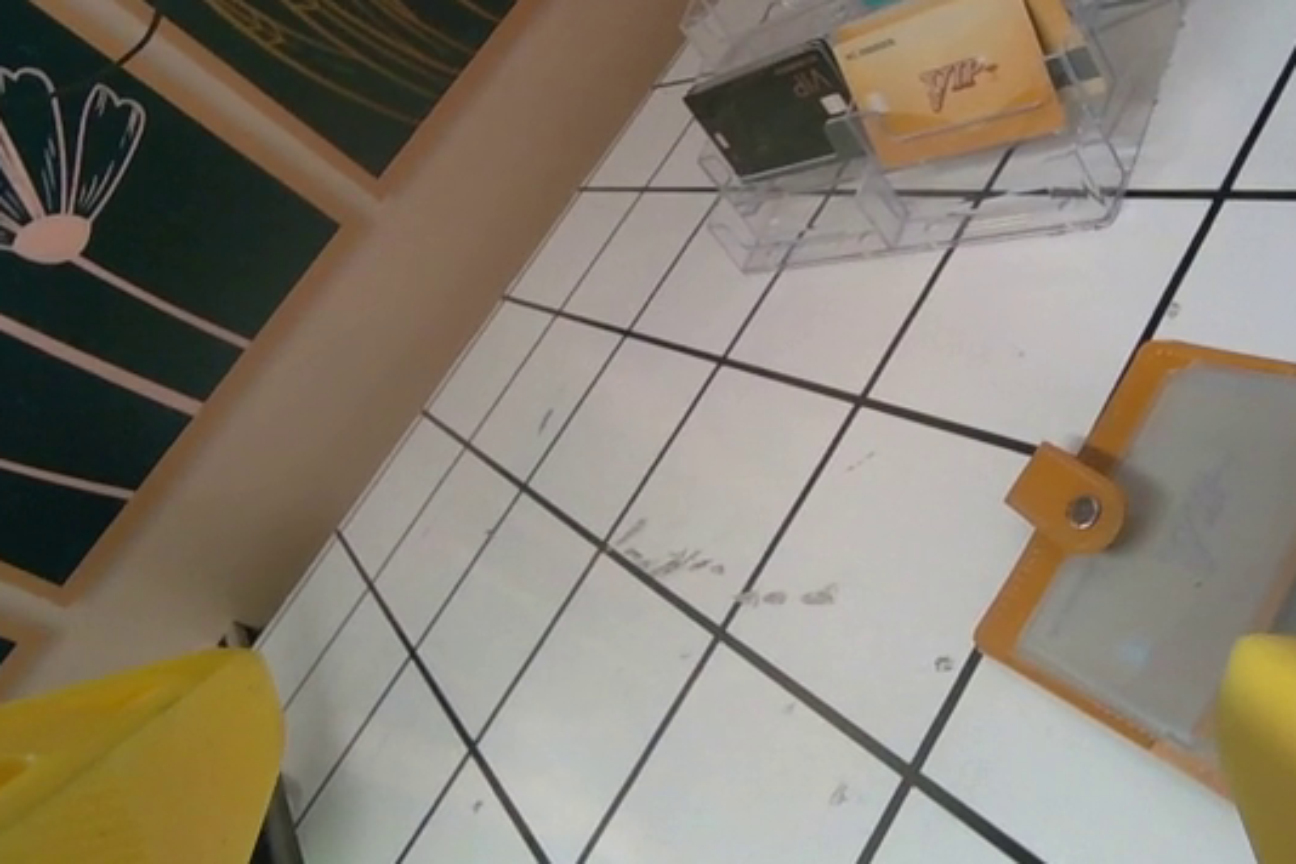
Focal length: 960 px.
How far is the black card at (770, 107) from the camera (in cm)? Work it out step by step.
Actual span ~ 4.9 cm
Edges: (755, 66), (794, 170)
Span in pixels = sqrt((794 - 755)**2 + (170 - 66)**2) = 111 px
Depth = focal length * actual span / span in pixels = 960 * 4.9 / 111 = 42.4 cm
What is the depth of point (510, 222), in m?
0.75
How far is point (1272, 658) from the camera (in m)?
0.08
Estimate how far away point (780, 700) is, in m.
0.31
